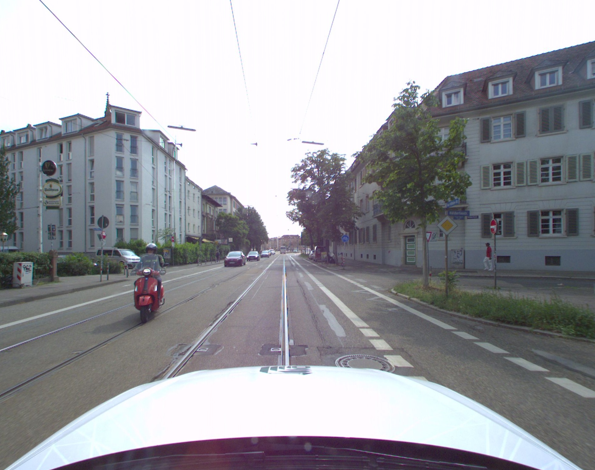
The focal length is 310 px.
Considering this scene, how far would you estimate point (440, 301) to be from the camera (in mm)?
8408

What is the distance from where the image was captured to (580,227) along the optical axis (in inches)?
789

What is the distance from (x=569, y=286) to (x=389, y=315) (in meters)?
9.95

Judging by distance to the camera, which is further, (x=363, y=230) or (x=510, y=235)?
(x=363, y=230)

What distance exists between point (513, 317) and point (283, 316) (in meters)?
4.87

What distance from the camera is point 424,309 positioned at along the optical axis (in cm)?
812

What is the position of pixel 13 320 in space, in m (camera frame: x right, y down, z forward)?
(-6.70, 1.99, 6.82)

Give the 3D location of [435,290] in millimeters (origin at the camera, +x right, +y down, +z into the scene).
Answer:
(4200, 1703, 9688)

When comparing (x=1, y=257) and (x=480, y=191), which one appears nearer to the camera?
(x=1, y=257)

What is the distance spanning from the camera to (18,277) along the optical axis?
459 inches

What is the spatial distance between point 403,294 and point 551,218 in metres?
16.7

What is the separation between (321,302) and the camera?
8.90 m

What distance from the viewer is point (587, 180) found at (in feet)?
65.8

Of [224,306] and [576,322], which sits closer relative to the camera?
[576,322]

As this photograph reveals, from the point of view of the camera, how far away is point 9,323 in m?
6.35

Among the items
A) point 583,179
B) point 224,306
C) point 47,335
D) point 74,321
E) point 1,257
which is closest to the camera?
point 47,335

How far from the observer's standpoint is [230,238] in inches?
2657

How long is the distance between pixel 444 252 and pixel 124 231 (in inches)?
1289

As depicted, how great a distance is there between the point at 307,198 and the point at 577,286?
23.0 metres

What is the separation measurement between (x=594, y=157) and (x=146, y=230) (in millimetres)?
41556

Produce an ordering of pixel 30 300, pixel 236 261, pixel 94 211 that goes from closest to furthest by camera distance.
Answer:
pixel 30 300 → pixel 236 261 → pixel 94 211

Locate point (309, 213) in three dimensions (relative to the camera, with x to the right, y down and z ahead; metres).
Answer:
(1.12, -2.24, 32.90)

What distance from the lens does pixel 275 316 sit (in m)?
6.79
